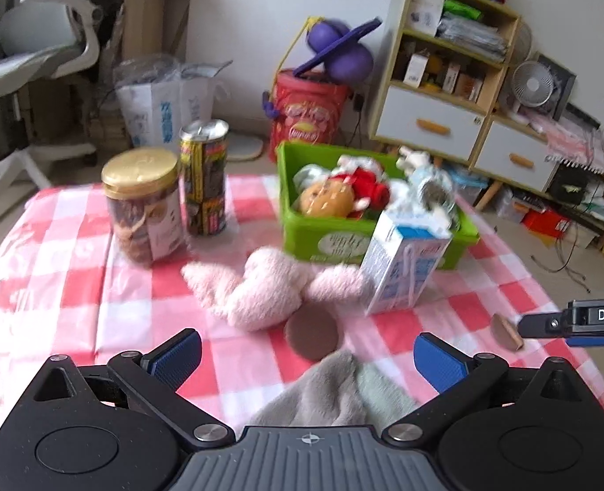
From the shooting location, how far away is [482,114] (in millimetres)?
954

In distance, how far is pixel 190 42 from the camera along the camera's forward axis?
44.85 inches

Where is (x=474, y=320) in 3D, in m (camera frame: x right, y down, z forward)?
(0.206, 0.088, 0.349)

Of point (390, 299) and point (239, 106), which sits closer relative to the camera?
point (390, 299)

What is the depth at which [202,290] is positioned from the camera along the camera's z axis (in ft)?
0.962

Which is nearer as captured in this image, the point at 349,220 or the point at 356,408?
the point at 356,408

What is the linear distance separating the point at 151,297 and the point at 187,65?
1.118 m

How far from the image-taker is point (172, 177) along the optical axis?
30.3 cm

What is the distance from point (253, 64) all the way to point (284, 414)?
4.269 feet

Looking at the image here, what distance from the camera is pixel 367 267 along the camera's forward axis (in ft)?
1.065

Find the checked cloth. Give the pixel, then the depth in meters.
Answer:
(67, 279), 0.303 meters

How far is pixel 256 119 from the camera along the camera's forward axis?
1335 millimetres

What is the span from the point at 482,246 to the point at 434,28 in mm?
782

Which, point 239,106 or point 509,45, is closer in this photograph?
point 509,45

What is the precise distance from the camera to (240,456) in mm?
51

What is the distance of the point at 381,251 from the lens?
0.300m

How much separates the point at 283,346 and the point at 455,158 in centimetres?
105.0

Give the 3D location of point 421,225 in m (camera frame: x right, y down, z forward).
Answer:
(0.110, -0.019, 0.292)
